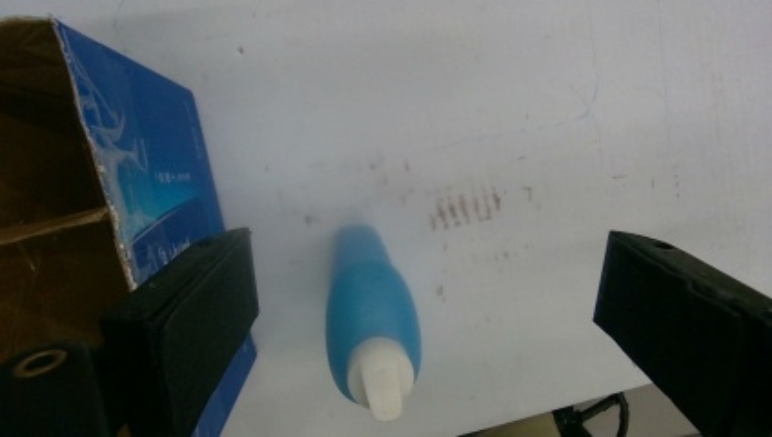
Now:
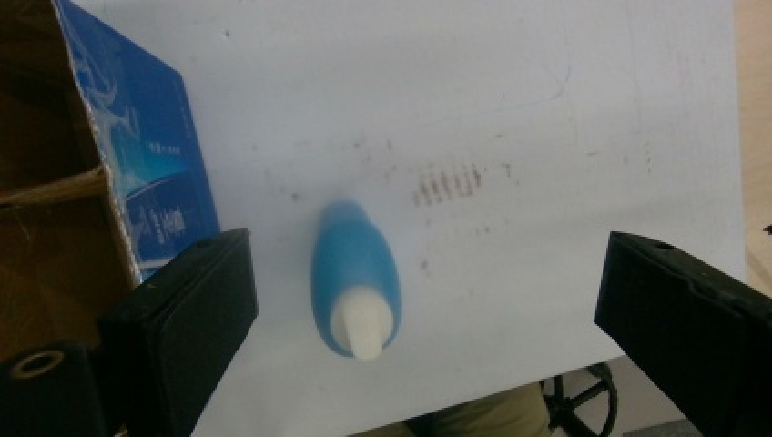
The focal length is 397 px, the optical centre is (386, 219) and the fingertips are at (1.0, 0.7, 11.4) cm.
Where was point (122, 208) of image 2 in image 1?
[129, 252]
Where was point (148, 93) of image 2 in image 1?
[158, 120]
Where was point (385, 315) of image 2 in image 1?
[405, 371]
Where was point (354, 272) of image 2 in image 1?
[373, 320]
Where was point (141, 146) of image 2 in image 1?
[149, 179]
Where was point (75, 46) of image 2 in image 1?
[81, 81]
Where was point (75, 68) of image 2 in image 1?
[81, 105]
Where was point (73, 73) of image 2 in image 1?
[79, 111]
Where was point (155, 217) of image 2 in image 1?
[164, 255]
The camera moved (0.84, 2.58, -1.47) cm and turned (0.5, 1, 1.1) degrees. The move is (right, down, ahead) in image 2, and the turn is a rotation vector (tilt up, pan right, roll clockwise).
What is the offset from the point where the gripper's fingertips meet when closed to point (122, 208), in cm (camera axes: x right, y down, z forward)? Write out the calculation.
Match in image 1: (129, 252)
Lens distortion: small
Corrected for the turn = (129, 252) rotated by (-0.5, -1, -1.1) degrees = (120, 261)
Parallax in y = 261 − 208 = 53 px
Pixels from centre = 261 − 219 = 42 px
Depth = (focal length × move down − pixels from centre × move ahead) ÷ parallax = (397 × 2.58 − 42 × (-1.47)) ÷ 53 = (1024.26 − (-61.74)) ÷ 53 = 1086 ÷ 53 = 20.5 cm
Right of the camera = (x − centre x) × depth ÷ focal length = (122 − 386) × 20.5 ÷ 397 = -13.6 cm
Down from the camera = (y − centre y) × depth ÷ focal length = (208 − 219) × 20.5 ÷ 397 = -0.6 cm
Offset = (right, down, depth) − fingertips = (-13.6, -0.6, 20.5) − (1.0, 0.7, 11.4) = (-14.6, -1.3, 9.1) cm
Between the fingers? no
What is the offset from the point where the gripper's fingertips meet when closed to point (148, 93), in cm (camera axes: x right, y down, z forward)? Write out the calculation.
Match in image 1: (158, 120)
Lens distortion: small
Corrected for the turn = (158, 120) rotated by (-0.5, -1, -1.1) degrees = (147, 127)
Parallax in y = 127 − 93 = 34 px
Pixels from centre = 127 − 219 = -92 px
Depth = (focal length × move down − pixels from centre × move ahead) ÷ parallax = (397 × 2.58 − (-92) × (-1.47)) ÷ 34 = (1024.26 − 135.24) ÷ 34 = 889.02 ÷ 34 = 26.1 cm
Right of the camera ≈ -15.9 cm
Down from the camera ≈ -8.3 cm
Offset = (right, down, depth) − fingertips = (-15.9, -8.3, 26.1) − (1.0, 0.7, 11.4) = (-16.9, -9.0, 14.7) cm
Between the fingers? no
